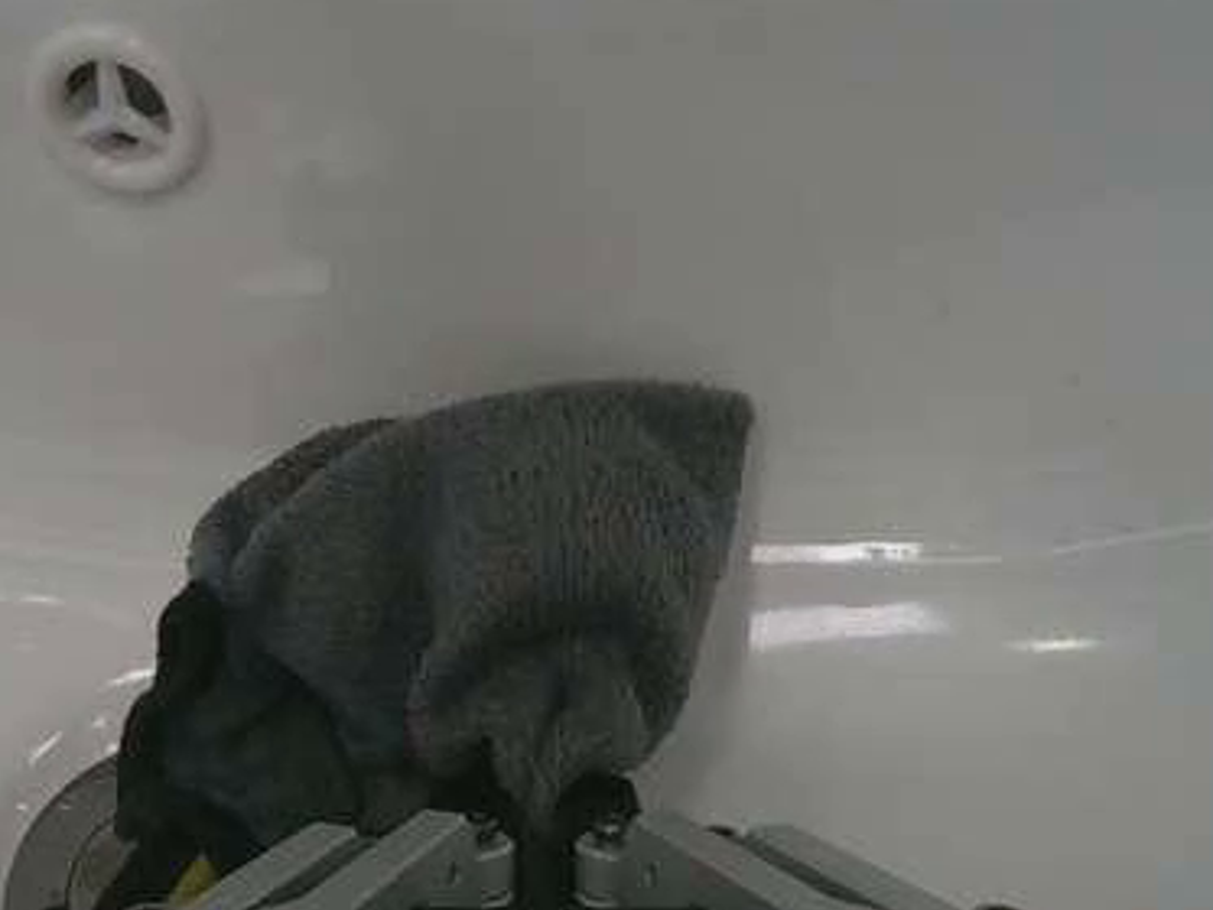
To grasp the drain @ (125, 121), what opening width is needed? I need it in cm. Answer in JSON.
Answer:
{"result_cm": 2.8}
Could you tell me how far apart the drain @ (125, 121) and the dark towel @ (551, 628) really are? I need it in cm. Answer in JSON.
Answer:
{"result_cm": 10.1}
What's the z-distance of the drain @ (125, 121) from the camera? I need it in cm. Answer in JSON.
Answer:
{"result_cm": 19.3}
